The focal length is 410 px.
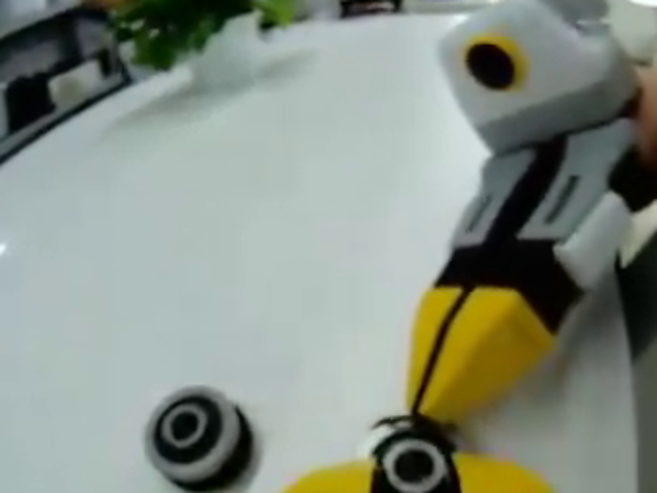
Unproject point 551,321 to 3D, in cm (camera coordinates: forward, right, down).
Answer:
(11.3, 6.9, 2.3)

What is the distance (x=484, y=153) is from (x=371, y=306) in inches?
7.55

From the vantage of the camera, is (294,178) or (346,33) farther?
(346,33)

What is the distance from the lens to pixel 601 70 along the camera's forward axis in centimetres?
11.4

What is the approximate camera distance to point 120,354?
0.207 meters

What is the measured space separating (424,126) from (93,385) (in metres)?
0.351

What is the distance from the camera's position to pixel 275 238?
26.7 centimetres

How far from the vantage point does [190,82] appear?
0.866 metres

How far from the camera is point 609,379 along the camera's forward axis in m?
0.138

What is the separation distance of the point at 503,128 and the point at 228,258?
17.9cm

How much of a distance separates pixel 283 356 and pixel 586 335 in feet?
0.470

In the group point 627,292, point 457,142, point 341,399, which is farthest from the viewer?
point 457,142

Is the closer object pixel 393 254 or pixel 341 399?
pixel 341 399

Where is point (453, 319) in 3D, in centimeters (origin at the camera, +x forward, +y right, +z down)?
(12.8, 4.0, 2.4)

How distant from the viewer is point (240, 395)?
0.567 ft

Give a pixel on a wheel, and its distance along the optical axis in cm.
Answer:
(199, 437), 13.5 cm

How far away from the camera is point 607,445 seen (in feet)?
0.380

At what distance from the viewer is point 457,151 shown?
0.329 meters
